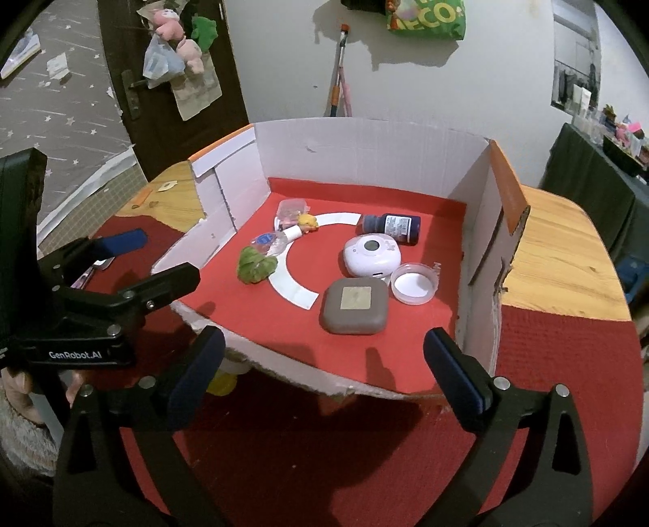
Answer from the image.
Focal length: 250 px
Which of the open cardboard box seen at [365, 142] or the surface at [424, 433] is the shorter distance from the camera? Going with the surface at [424, 433].
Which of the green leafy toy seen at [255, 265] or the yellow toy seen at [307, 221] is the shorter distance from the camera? Going with the green leafy toy.
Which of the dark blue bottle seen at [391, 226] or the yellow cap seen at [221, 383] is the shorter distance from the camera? Going with the yellow cap.
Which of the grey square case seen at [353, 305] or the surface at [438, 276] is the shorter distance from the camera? Going with the grey square case seen at [353, 305].
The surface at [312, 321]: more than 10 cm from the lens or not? yes
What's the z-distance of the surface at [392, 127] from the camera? The surface at [392, 127] sits about 22.1 cm away.
